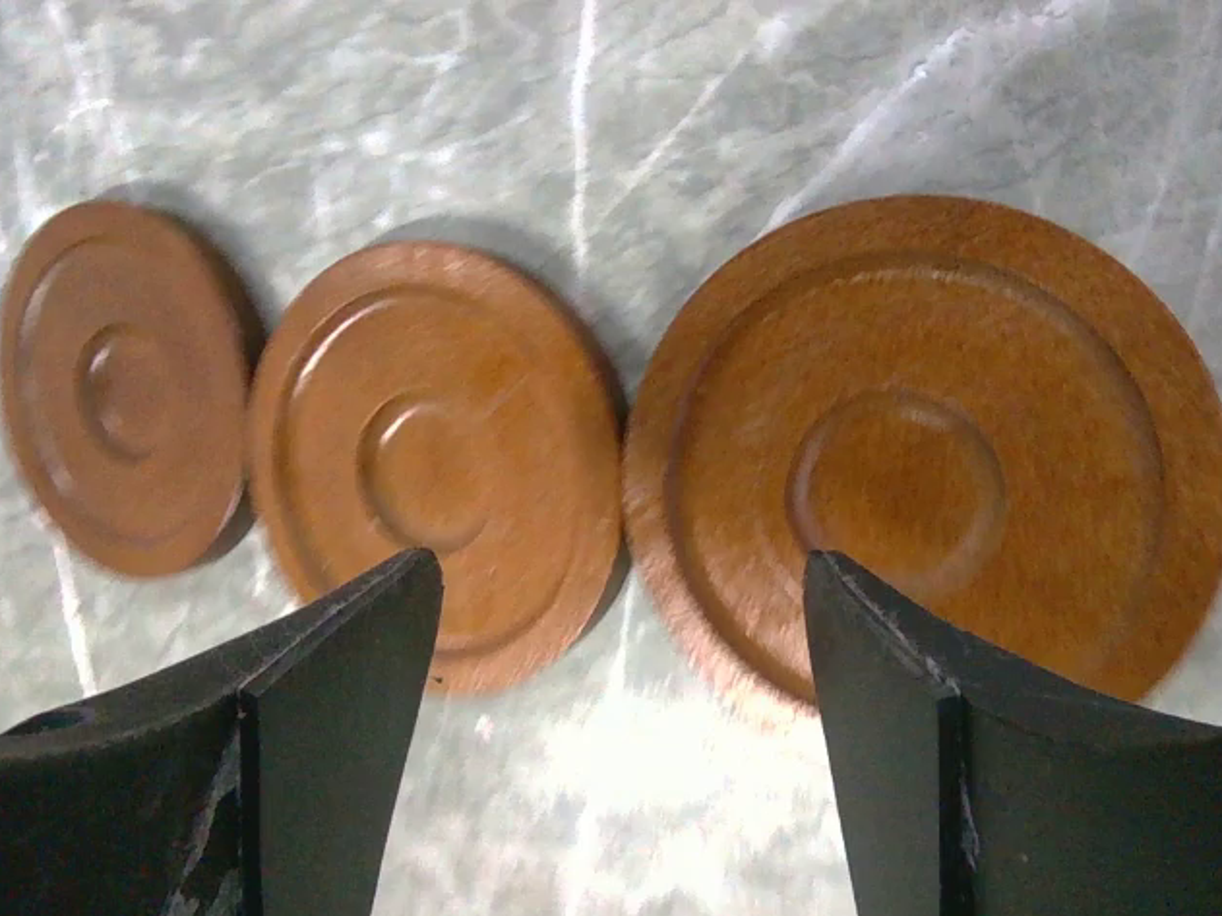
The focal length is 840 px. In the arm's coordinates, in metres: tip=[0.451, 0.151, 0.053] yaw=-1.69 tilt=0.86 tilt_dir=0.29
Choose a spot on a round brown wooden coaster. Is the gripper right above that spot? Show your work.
Round brown wooden coaster: at (126, 320)
Where the gripper would land: (686, 537)
Gap right in the picture ≈ -0.170 m
Gap up in the picture ≈ 0.049 m
Picture right, in the arm's axes = (cos(yaw), sin(yaw)) = (cos(-1.69), sin(-1.69)) = (-0.119, -0.993)
Picture up, in the arm's axes = (-sin(yaw), cos(yaw)) = (0.993, -0.119)
Move = gap right × picture right + gap up × picture up = -0.170 × (-0.119, -0.993) + 0.049 × (0.993, -0.119) = (0.069, 0.163) m
Goal = tip + move = (0.451, 0.151) + (0.069, 0.163) = (0.520, 0.314) m
Distance to move = √(0.069² + 0.163²) = 0.177 m
Lined up (within 0.02 m)? 0.177 ≥ 0.02, so no
